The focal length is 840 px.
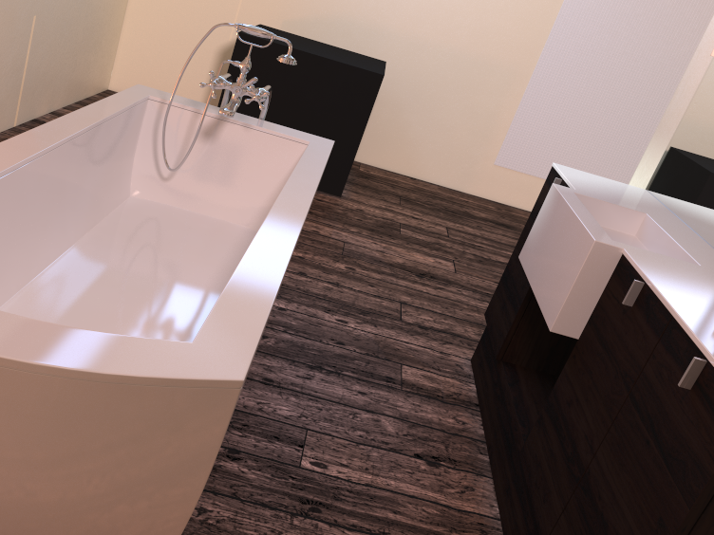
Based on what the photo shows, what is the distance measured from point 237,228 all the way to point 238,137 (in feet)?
1.13

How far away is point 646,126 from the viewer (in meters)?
5.97

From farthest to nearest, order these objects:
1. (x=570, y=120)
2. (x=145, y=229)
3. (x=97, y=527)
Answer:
(x=570, y=120) > (x=145, y=229) > (x=97, y=527)

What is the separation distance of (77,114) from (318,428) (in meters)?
1.22

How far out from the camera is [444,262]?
450 cm

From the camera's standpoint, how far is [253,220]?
3.20m

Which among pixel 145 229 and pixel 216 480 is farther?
pixel 145 229

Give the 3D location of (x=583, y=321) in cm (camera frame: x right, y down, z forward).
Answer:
(59, 14, 219)

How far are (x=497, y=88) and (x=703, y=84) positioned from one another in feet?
10.1

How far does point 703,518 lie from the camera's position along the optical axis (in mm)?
1436

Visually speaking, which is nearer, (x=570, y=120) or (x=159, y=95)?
(x=159, y=95)

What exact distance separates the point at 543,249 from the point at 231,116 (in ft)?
3.75

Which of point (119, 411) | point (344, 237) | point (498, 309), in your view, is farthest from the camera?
point (344, 237)

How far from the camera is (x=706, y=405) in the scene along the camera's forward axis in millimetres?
1483

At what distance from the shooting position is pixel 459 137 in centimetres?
607

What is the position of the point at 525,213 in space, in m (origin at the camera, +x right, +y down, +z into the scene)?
(1.23, -0.39, 6.13)

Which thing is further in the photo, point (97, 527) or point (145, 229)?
point (145, 229)

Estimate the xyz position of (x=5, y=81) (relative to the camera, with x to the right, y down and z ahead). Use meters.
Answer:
(-1.78, -0.94, 4.25)

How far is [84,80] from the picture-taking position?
5.48m

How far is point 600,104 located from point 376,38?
165 cm

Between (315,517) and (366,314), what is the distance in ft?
4.64

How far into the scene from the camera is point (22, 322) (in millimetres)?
1329

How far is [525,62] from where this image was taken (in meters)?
5.86
